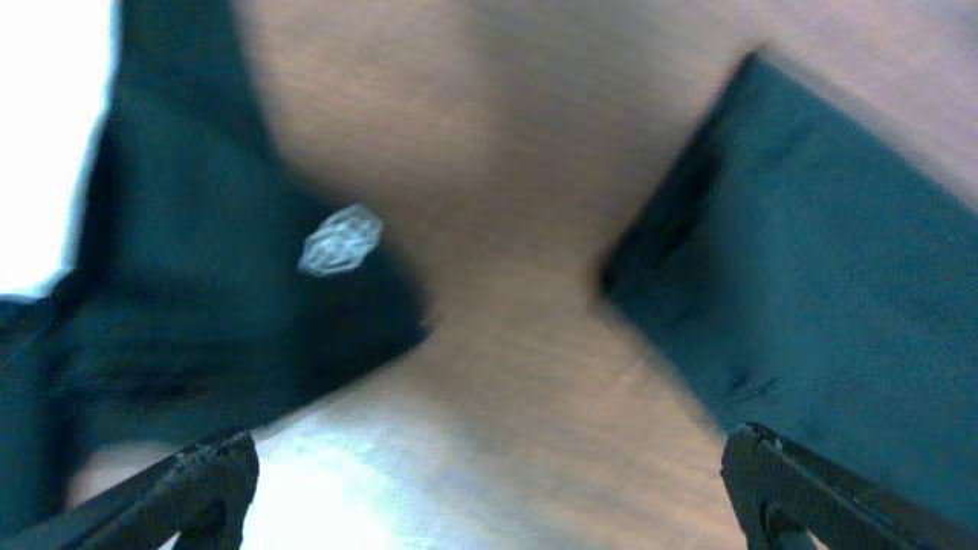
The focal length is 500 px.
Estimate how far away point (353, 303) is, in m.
0.15
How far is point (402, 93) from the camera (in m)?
0.17
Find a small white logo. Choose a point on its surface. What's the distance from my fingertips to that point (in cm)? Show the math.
Where the fingertips would meet: at (488, 451), depth ≈ 9.5 cm
Small white logo: at (344, 239), depth ≈ 15.7 cm
Forward = object depth - fingertip depth = 15.7 - 9.5 = 6.2 cm
Right of the fingertips ≈ -4.6 cm
Down from the fingertips ≈ -4.5 cm
Total distance = √(forward² + right² + down²) = √(6.2² + (-4.6)² + (-4.5)²) = 8.9 cm
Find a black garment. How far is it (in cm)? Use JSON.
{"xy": [792, 266], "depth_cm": 19.2}
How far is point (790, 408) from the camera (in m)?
0.19
